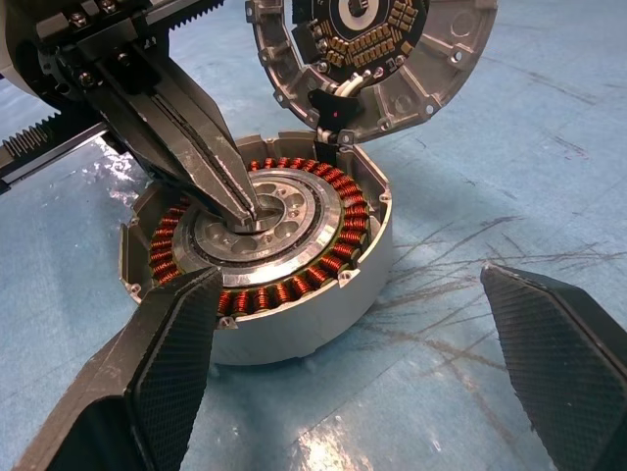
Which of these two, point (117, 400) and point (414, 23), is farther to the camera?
point (414, 23)

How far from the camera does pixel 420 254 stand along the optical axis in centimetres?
15.1

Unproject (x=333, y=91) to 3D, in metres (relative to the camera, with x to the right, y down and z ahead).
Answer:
(0.009, -0.054, 0.143)

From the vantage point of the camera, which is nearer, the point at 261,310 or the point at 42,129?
the point at 261,310

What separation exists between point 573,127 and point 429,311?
0.131 metres

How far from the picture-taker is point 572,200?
0.156 meters

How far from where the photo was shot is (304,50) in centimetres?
14.5

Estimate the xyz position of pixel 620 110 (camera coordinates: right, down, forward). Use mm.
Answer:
(156, -64, 191)

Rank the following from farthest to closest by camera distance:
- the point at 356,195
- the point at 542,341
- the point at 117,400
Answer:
the point at 356,195, the point at 542,341, the point at 117,400

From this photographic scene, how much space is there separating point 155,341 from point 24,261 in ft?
0.547

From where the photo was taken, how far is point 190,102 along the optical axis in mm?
125

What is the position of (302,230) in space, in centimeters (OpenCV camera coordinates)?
(-0.2, -0.2, 12.0)

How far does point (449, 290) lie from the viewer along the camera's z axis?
0.137 metres

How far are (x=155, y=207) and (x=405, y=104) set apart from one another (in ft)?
0.318

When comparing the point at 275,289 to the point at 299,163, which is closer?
the point at 275,289

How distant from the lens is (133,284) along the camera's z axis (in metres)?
0.114

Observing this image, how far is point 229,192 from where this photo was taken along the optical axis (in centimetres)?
12.0

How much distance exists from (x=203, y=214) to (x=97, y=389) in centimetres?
7.9

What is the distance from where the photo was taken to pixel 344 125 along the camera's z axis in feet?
0.475

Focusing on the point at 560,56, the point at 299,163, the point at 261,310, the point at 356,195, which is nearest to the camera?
the point at 261,310

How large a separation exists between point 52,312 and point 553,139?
240mm

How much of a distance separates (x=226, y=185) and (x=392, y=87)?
0.065 m

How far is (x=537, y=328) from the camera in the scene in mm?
78
